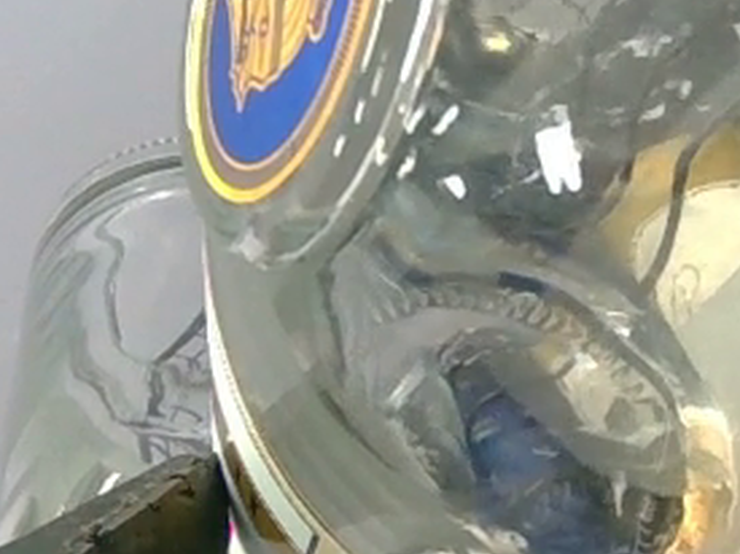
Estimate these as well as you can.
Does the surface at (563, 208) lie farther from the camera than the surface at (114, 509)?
No.
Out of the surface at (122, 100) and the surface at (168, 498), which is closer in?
The surface at (168, 498).
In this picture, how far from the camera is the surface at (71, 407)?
29.1 centimeters.
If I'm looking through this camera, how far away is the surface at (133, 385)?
29.9 centimeters.
